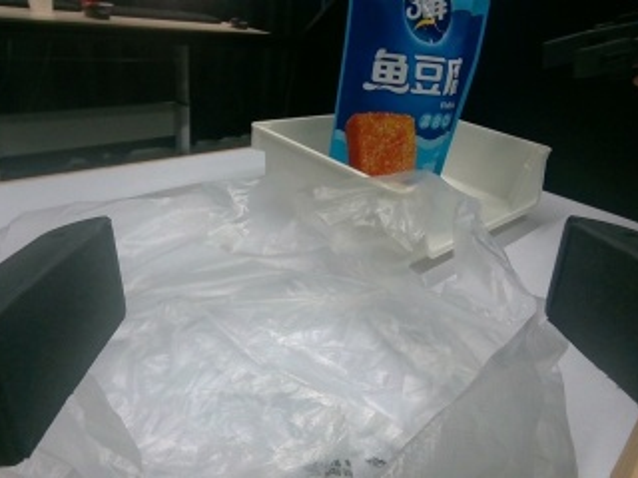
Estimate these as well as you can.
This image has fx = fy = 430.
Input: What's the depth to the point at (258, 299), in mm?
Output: approximately 311 mm
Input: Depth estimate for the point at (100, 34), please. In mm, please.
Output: approximately 1055 mm
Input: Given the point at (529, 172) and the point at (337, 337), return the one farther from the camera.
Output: the point at (529, 172)
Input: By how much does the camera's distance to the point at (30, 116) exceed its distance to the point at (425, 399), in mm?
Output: approximately 1309 mm
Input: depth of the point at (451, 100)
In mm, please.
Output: approximately 449 mm
